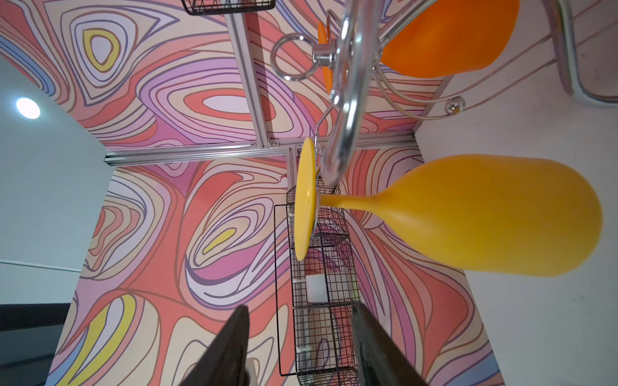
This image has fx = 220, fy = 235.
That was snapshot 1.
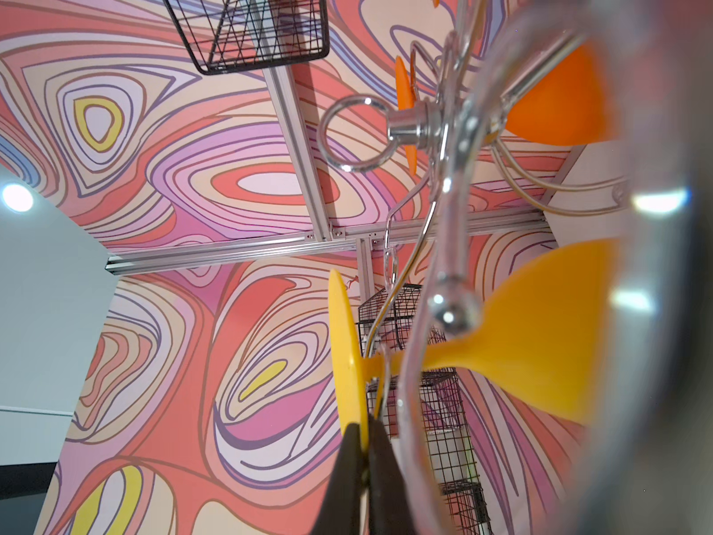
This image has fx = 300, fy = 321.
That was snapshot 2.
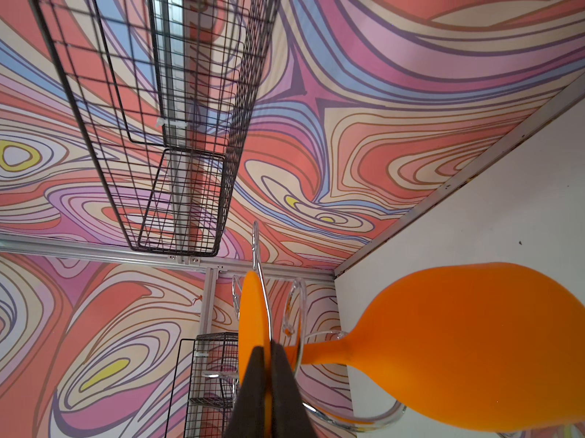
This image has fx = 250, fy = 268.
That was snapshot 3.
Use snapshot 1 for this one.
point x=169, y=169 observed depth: 0.683m.
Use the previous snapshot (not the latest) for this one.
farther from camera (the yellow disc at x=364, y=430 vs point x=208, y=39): Point x=208, y=39.
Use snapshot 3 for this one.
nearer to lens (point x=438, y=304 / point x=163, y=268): Point x=438, y=304.
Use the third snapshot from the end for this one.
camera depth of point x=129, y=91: 0.517m.
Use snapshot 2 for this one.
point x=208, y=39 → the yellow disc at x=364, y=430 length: 0.451m.
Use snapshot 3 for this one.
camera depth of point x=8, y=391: 0.440m.
